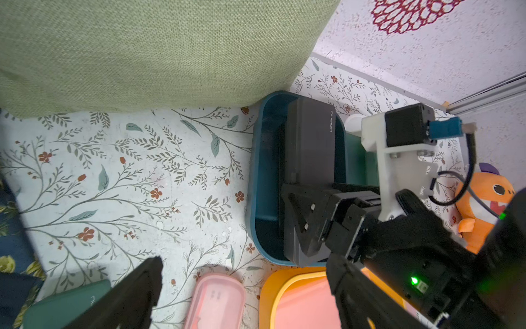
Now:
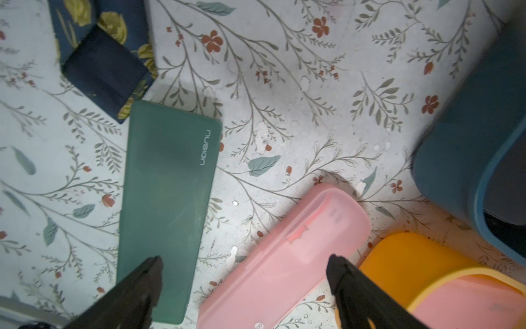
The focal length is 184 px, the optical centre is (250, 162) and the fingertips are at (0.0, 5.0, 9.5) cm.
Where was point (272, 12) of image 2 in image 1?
[123, 200]
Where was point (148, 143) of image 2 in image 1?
out of view
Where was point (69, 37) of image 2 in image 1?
out of view
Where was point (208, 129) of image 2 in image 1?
[92, 295]
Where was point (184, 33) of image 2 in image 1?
[63, 239]
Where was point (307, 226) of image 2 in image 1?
[198, 316]
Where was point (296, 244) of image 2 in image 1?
out of view
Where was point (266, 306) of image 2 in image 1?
out of view
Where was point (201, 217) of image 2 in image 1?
out of view
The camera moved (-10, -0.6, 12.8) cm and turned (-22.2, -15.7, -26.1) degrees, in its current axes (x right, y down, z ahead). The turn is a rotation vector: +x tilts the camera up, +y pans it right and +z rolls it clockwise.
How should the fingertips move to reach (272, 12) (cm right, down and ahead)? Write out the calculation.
Match in image 1: (123, 200)
Lens distortion: small
Without the rotation = (123, 200) rotated by (22.2, 15.7, 26.1) degrees = (194, 85)
Shift in x = 194 − 272 = -78 px
Pixels from centre = 194 − 250 = -56 px
Depth = (focal length × move right − pixels from centre × move ahead) / shift = (184 × (-10) − (-56) × 12.8) / (-78) = (-1840 − (-716.8)) / (-78) = -1123.2 / (-78) = 14.4 cm
Right of the camera ≈ 1.8 cm
Down from the camera ≈ -11.0 cm
Offset = (right, down, depth) − fingertips = (1.8, -11.0, 14.4) − (0.0, 5.0, 9.5) = (1.8, -16.0, 4.9) cm
Between the fingers? no
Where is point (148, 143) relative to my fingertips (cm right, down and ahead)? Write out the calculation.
Match in image 1: out of view, so can't triangulate
Depth by eye ≈ 14.0 cm
Right of the camera = (x − centre x) × depth / focal length = (148 − 250) × 14.0 / 184 = -7.8 cm
Down from the camera = (y − centre y) × depth / focal length = (143 − 162) × 14.0 / 184 = -1.4 cm
Offset = (right, down, depth) − fingertips = (-7.8, -1.4, 14.0) − (0.0, 5.0, 9.5) = (-7.8, -6.4, 4.5) cm
Between the fingers? no
